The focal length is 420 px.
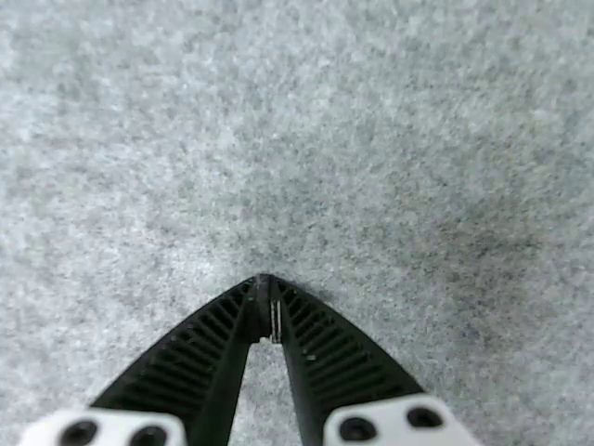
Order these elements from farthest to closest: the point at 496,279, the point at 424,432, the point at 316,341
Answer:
1. the point at 496,279
2. the point at 316,341
3. the point at 424,432

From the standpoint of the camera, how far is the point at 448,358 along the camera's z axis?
125mm

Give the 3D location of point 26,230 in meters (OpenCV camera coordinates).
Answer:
(-0.068, 0.003, 0.111)

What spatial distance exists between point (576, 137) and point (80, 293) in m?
0.14

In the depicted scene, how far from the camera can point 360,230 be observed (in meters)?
0.11

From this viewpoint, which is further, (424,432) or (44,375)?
(44,375)

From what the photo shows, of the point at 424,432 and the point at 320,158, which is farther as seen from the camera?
the point at 320,158

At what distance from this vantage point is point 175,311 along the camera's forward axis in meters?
0.12

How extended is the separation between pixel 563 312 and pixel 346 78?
0.296 ft

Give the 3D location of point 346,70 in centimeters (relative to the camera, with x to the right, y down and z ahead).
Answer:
(1.4, -3.5, 9.9)

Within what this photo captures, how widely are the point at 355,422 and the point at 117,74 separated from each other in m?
0.09

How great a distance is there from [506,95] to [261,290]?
0.255ft

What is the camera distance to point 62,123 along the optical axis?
10.2 centimetres

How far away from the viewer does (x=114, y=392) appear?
0.271ft

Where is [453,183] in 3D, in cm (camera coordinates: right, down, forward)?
(4.3, -0.9, 10.8)

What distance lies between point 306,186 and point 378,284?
0.04 meters

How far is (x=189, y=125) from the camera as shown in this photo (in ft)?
0.34

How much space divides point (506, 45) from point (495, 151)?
0.080 feet

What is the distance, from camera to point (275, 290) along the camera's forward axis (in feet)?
0.37

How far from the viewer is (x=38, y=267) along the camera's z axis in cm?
11.5

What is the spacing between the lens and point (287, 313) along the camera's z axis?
105 millimetres

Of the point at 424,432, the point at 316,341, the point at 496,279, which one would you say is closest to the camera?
the point at 424,432
